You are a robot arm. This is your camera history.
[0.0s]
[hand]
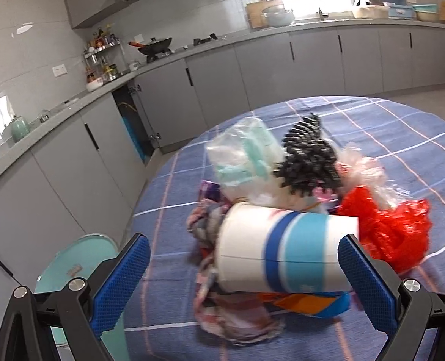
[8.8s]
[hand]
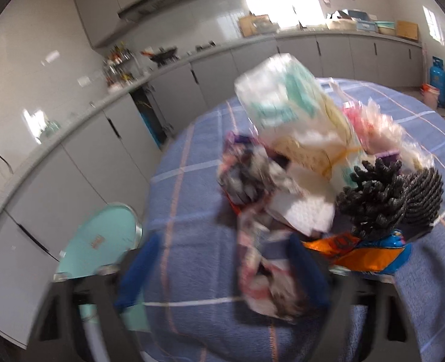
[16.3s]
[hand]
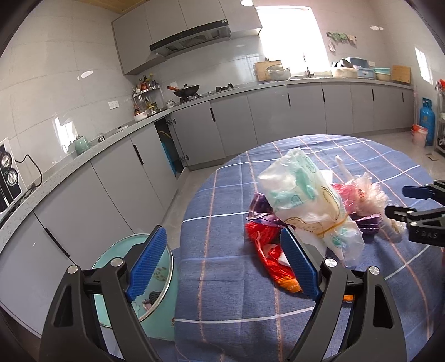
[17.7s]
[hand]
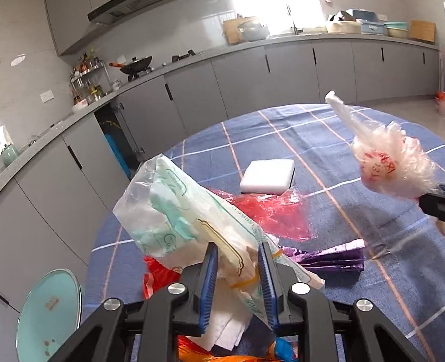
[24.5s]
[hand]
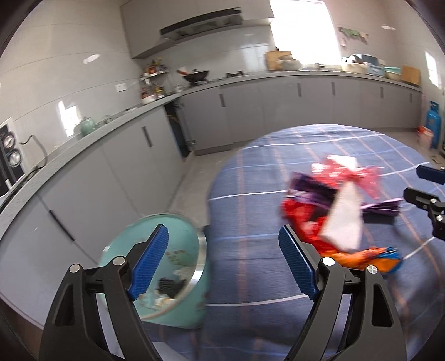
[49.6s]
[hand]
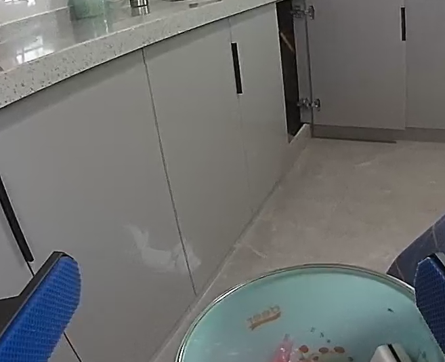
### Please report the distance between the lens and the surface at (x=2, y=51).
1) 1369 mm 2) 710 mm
2

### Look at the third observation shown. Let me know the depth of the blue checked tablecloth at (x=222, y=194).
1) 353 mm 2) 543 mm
1

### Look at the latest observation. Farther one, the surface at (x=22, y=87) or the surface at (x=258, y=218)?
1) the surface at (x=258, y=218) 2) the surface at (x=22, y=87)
1

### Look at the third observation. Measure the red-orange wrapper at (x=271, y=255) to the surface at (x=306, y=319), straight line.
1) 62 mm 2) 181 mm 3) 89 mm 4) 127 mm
3

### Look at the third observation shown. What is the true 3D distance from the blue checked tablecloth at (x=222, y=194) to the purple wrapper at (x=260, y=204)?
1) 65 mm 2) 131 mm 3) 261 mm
2

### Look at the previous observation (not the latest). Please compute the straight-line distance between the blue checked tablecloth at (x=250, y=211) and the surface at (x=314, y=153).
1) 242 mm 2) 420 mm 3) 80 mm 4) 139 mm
1

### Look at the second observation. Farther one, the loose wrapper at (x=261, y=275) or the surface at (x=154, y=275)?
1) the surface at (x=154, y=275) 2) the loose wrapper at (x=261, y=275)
1

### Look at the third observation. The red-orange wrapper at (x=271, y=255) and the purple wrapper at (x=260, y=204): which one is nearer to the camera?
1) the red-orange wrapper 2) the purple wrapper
1

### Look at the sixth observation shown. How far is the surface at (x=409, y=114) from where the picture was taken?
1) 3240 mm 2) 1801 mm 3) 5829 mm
2

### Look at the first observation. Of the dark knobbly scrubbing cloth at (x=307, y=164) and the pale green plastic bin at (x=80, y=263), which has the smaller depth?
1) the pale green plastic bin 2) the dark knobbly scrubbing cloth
2

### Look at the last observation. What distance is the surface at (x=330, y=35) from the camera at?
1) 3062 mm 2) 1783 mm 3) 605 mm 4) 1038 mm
2

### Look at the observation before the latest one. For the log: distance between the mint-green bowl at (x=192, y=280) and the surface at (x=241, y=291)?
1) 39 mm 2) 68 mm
2

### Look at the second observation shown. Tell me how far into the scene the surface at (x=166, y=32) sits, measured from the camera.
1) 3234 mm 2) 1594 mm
2

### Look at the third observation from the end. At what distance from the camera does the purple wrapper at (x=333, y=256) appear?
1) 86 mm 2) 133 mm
2

